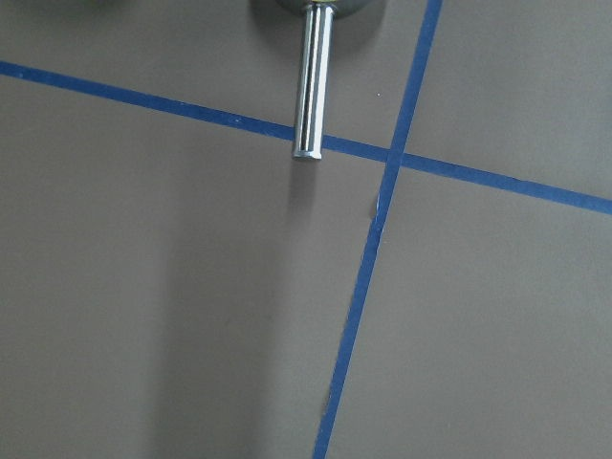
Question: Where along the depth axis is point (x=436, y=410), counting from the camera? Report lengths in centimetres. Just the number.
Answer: 33.4

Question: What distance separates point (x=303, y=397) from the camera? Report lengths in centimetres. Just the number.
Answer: 33.9

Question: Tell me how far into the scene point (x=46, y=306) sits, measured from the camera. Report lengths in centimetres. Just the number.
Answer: 34.6

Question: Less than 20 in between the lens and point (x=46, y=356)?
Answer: yes

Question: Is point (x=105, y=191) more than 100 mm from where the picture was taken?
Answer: yes

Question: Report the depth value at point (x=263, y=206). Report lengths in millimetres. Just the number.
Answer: 329

